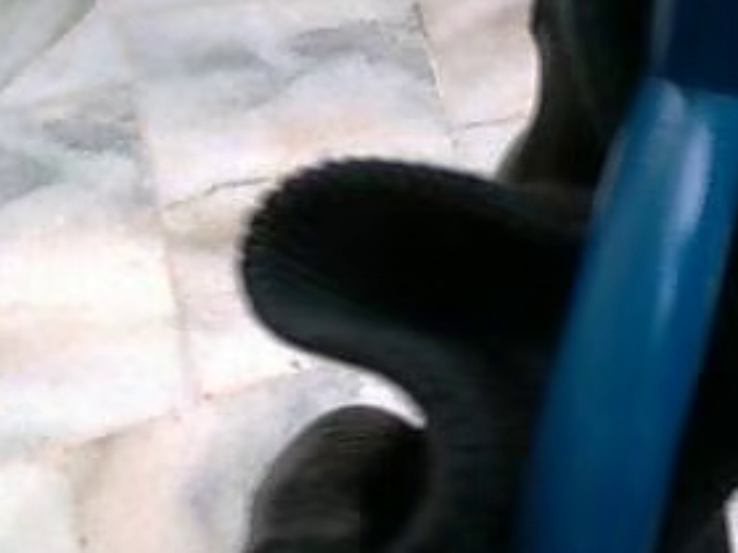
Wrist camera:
(1) In terms of distance to the camera, which is greater: pixel (62, 83) or pixel (64, 374)?
Solution: pixel (62, 83)
(2) How far does the camera sit from pixel (691, 96)?
Solution: 7.3 cm
(3) In this picture, how far from the camera is pixel (644, 533)?
Solution: 7.0 cm
(4) Distance from pixel (387, 355) to pixel (644, 533)?
Solution: 2.4 cm
